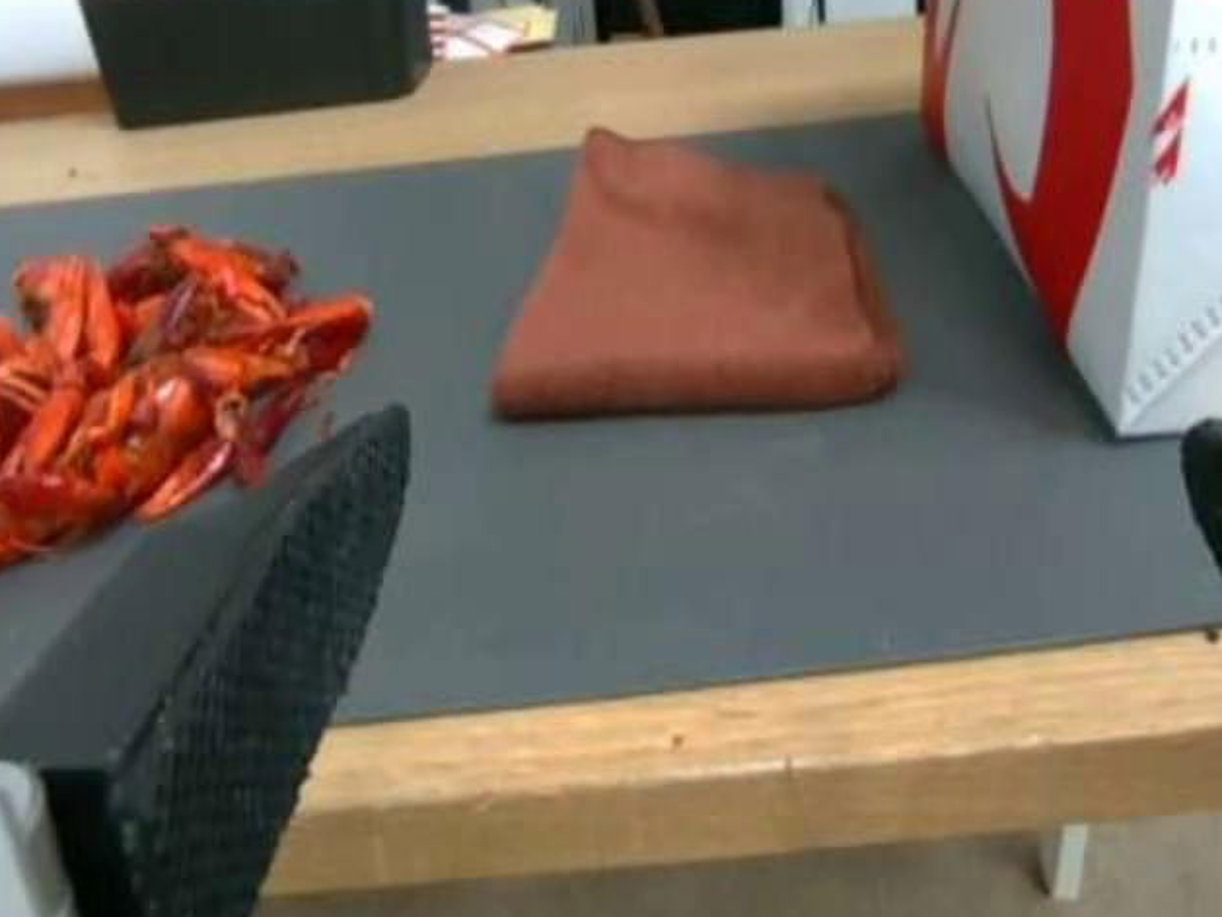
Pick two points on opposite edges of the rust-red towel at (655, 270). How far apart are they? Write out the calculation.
Actual size ~ 13.9 cm
Edge pixels: (537, 275), (869, 262)
Size in the image = sqrt((869 - 537)**2 + (275 - 262)**2) = 332 px
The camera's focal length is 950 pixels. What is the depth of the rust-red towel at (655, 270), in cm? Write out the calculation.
Distance from the camera = focal length * actual size / size in the image = 950 * 13.9 / 332 = 39.8 cm
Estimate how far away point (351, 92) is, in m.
0.736
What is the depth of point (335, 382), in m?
0.383
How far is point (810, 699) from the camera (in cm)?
24.3
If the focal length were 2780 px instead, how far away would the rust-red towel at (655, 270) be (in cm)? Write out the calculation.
Distance from the camera = focal length * actual size / size in the image = 2780 * 13.9 / 332 = 116.4 cm
